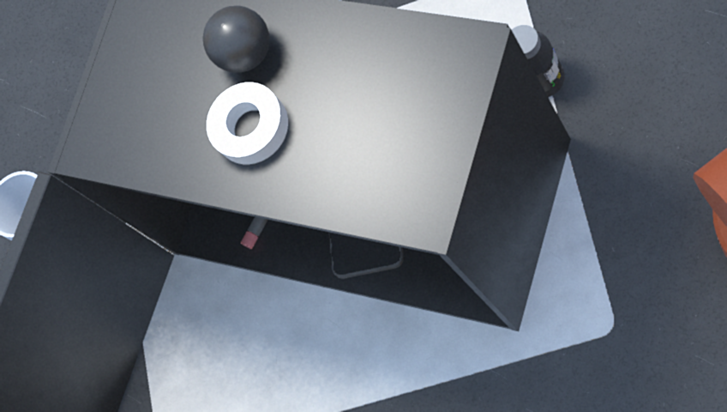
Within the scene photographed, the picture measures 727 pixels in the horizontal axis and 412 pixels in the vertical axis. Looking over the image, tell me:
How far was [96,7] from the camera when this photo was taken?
5.440 ft

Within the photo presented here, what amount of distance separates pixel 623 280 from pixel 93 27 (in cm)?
67.7

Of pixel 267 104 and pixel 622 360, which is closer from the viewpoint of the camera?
pixel 267 104

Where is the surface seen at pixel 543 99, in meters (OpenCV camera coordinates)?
(0.162, -0.096, 1.311)

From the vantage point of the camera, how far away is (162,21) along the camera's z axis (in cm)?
130.5

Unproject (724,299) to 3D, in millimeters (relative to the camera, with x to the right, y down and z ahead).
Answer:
(328, 84, 1323)

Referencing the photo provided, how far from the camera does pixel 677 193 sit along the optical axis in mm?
1368

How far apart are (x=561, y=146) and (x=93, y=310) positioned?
47.5 centimetres

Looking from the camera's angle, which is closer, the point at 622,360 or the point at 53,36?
the point at 622,360

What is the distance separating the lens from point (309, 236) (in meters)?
1.468

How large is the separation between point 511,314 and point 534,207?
0.331 feet

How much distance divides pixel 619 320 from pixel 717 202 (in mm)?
172

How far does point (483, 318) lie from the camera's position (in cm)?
138.1

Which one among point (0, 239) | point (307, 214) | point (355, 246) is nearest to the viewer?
point (307, 214)

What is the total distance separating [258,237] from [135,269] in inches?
5.08

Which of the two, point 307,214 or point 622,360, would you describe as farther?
point 622,360

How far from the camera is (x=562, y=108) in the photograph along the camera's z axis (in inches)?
56.43

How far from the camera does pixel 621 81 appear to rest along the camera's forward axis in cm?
142.2

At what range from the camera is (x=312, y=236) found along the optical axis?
1467 mm

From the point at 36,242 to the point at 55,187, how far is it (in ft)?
0.170

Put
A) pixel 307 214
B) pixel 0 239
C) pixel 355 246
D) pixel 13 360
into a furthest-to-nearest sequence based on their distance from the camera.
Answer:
pixel 0 239 → pixel 355 246 → pixel 13 360 → pixel 307 214

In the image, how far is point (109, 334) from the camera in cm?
143.4

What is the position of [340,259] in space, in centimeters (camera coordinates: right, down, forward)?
(-2.2, 5.3, 143.9)
